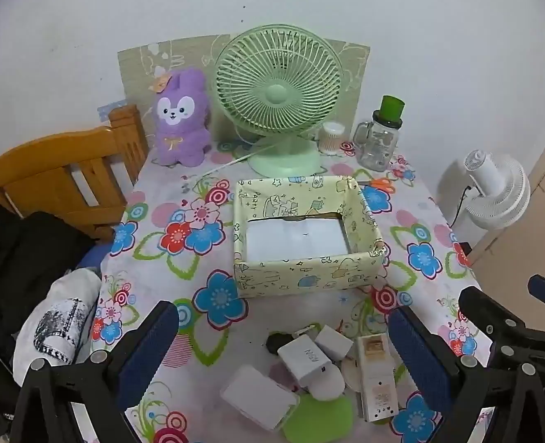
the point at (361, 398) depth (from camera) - 10 in
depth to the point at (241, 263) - 11 in
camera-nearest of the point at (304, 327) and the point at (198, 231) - The point at (304, 327)
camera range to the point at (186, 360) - 12 in
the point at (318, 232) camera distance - 17 in
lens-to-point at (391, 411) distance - 9 in
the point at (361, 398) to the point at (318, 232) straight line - 11 in
